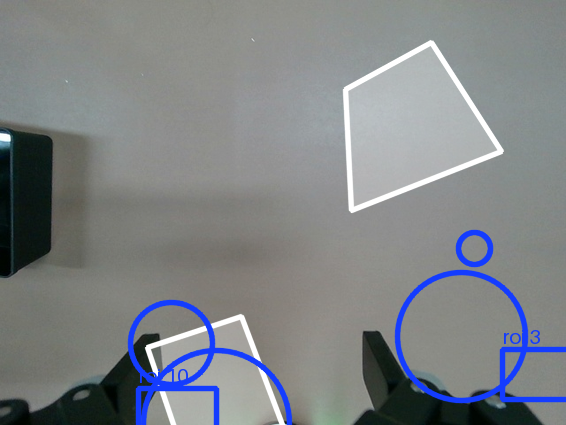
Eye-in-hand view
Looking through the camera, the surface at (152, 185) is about 0.625 m away.
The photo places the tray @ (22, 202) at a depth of 0.548 m.
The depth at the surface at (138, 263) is 0.656 m.
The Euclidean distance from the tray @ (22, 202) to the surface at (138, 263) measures 0.211 m.
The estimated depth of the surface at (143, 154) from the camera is 0.614 m.
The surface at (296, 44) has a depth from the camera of 0.567 m.
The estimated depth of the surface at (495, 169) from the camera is 0.594 m.
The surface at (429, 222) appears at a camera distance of 0.617 m.
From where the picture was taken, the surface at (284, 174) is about 0.611 m away.
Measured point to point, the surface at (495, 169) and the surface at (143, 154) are 0.624 m apart.
